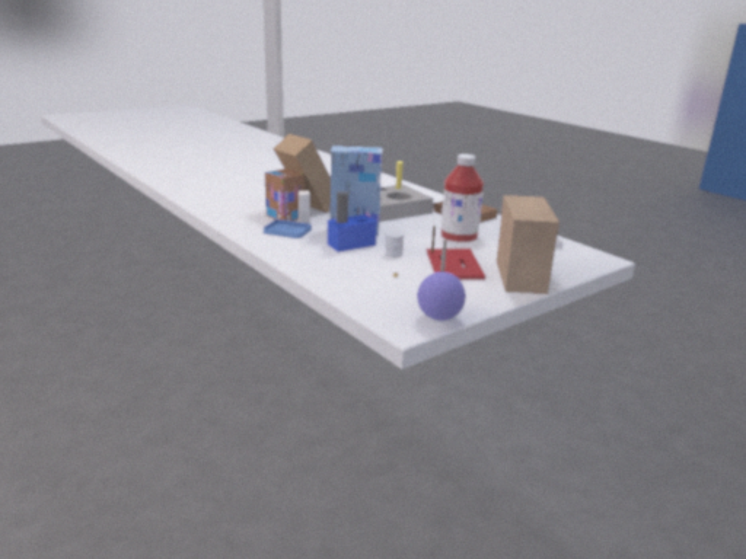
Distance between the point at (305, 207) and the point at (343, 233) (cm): 14.7 centimeters
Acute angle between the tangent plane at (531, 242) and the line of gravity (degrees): 0°
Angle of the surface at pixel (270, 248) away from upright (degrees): 90°
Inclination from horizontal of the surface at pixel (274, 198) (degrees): 90°
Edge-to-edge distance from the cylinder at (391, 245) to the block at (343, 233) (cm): 3.3 centimeters
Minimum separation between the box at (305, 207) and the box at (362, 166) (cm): 4.2 centimeters
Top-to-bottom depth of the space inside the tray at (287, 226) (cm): 0.8 centimeters
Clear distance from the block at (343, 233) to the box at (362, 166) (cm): 1.3 centimeters
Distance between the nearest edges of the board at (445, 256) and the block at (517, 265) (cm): 2.6 centimeters
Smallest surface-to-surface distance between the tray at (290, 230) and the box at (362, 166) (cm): 3.6 centimeters
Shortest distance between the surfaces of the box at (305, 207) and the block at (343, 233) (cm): 10.2 centimeters
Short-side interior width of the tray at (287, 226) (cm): 5.5 centimeters
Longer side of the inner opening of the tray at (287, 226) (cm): 7.2 centimeters
